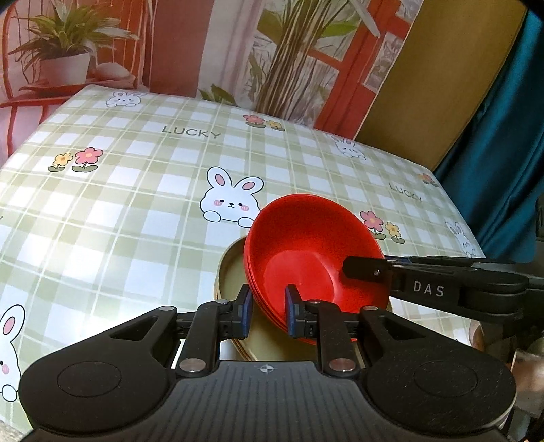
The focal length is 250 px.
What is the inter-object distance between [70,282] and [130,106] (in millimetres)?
326

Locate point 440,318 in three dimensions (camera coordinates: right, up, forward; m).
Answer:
(0.240, -0.127, 0.275)

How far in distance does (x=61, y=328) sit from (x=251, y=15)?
50.5 centimetres

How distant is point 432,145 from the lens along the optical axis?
1.791 ft

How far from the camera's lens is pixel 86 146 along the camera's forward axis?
260 mm

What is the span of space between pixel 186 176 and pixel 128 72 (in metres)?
0.339

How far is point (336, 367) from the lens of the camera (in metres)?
0.057

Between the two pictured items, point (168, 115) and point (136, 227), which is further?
point (168, 115)

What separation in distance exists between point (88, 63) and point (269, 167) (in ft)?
1.460

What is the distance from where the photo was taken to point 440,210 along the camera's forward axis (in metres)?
0.451

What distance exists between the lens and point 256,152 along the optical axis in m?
0.359

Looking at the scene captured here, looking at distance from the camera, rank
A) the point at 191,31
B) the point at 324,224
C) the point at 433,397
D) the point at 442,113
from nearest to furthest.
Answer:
the point at 433,397 < the point at 324,224 < the point at 191,31 < the point at 442,113

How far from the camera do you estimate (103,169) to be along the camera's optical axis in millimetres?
246

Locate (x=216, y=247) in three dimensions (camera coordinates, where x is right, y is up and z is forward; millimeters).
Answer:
(-44, -20, 232)

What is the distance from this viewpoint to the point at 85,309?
0.488ft

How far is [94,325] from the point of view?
0.145 m

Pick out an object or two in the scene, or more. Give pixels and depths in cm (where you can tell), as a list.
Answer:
- teal curtain (493,153)
- table (119,221): 21.1 cm

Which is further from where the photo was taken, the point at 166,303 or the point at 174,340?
the point at 166,303
